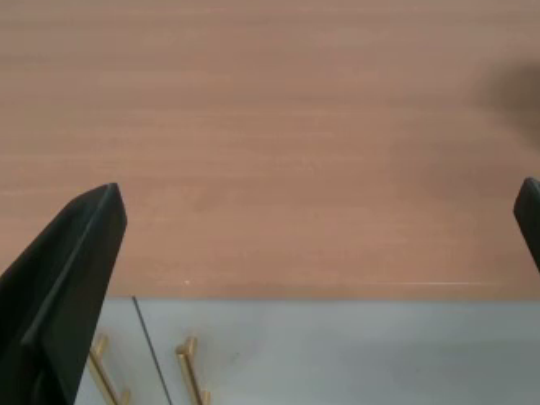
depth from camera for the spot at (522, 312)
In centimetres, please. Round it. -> 41 centimetres.
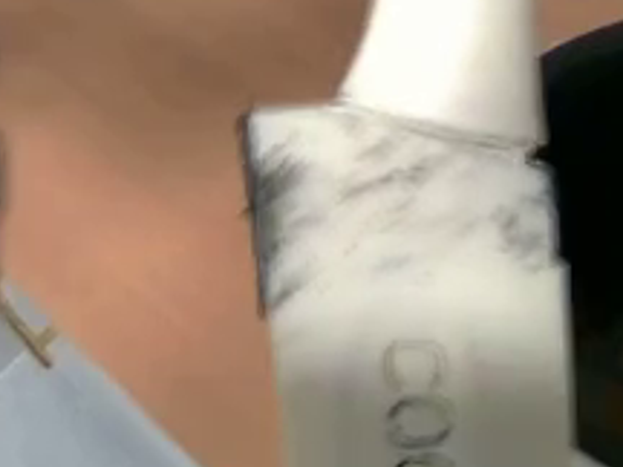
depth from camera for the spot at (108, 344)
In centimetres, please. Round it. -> 50 centimetres.
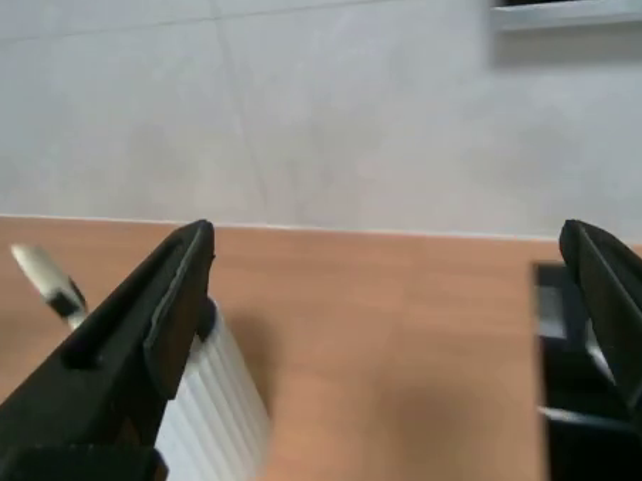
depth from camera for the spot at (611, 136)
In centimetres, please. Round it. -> 67 centimetres.
